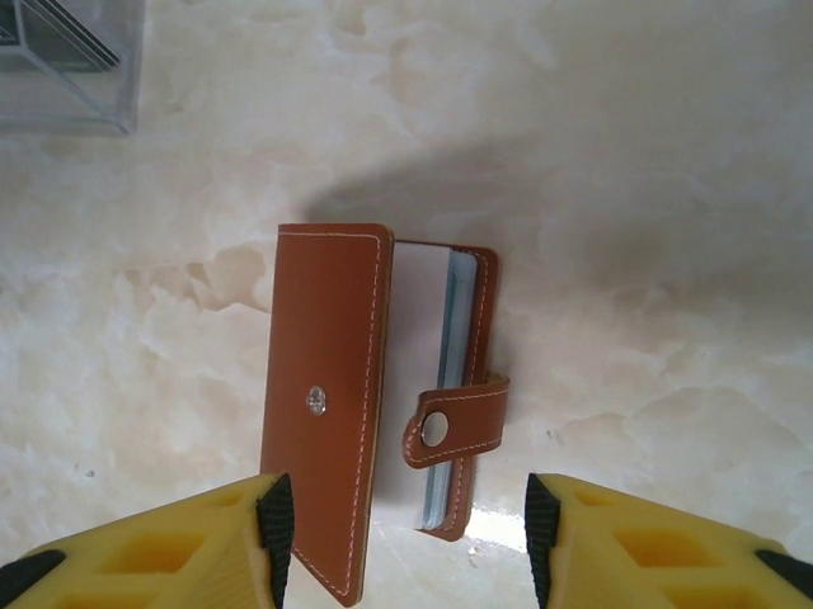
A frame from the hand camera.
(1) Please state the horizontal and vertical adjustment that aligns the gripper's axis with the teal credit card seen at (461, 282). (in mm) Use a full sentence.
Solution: The in-plane displacement between the gripper axis and the teal credit card seen at (461, 282) amounts to 17 mm to the right and 12 mm up.
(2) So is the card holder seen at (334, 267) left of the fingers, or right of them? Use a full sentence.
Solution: To grasp the card holder seen at (334, 267), the jaws have to slide left.
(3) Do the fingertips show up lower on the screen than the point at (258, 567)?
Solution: No.
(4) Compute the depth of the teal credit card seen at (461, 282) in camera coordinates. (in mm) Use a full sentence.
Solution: The teal credit card seen at (461, 282) is at a depth of 157 mm.
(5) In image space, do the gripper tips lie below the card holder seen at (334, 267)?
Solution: Yes.
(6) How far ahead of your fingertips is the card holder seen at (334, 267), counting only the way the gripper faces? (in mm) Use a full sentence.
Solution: Moving straight along its axis, the tool tip reaches the level of the card holder seen at (334, 267) after 63 mm.
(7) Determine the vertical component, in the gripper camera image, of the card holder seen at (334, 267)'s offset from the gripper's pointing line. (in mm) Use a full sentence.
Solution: The end-effector-frame vertical offset from the gripper line to the card holder seen at (334, 267) comes out to 22 mm up.
